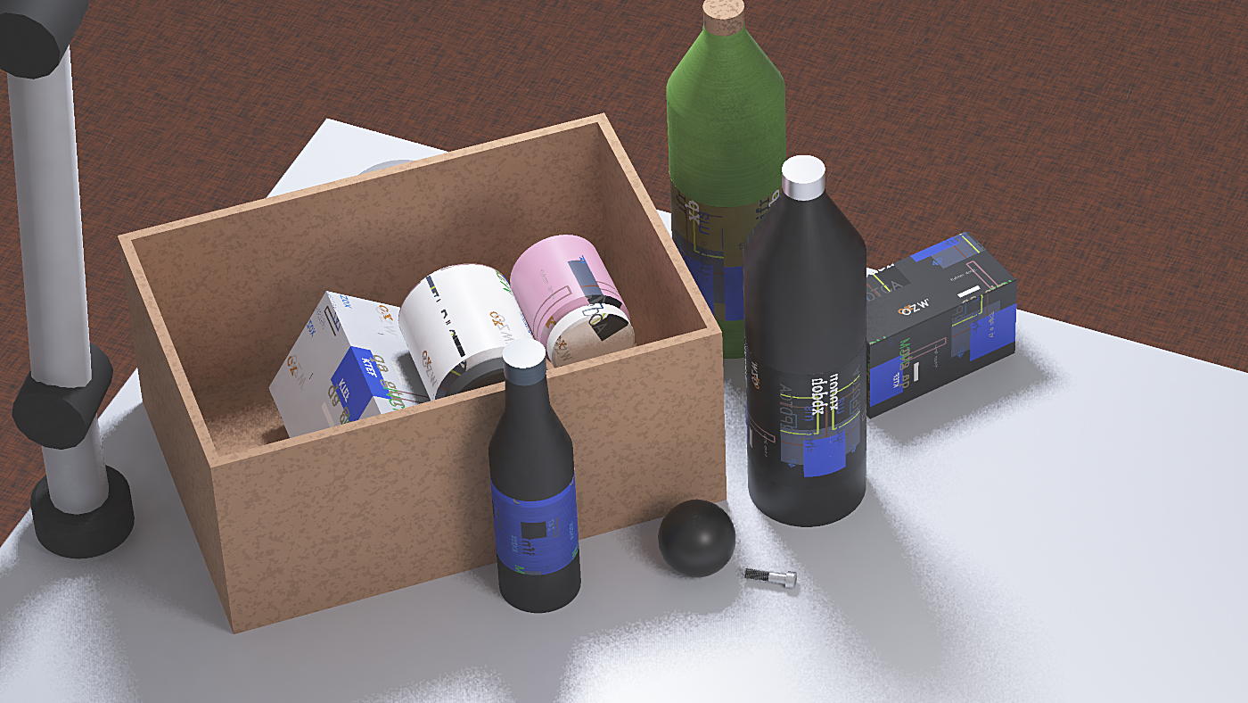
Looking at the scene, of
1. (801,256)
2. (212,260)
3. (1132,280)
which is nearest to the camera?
(801,256)

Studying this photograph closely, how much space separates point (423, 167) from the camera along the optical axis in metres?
3.395

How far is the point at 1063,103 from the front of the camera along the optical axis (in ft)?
15.532

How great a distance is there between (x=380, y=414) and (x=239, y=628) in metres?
0.186

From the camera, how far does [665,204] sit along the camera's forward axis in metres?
4.640

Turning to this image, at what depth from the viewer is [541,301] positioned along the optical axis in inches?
129.67

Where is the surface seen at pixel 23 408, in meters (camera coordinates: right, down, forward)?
(-0.430, 0.041, 3.252)

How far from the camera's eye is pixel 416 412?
126.06 inches

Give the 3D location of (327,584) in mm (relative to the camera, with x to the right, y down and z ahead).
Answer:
(-214, 169, 3285)

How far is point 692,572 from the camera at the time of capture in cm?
328.5

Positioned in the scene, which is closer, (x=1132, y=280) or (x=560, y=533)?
(x=560, y=533)

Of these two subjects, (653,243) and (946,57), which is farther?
(946,57)

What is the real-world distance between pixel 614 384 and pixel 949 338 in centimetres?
30.4

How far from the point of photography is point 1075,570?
130.00 inches

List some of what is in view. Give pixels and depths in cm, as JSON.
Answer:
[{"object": "bolt", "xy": [773, 576], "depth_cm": 329.5}, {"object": "jar", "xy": [570, 301], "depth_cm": 327.7}]

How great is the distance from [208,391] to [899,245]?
127.1 centimetres

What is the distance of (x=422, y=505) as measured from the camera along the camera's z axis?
10.709 ft

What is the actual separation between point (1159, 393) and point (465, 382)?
54.8 cm
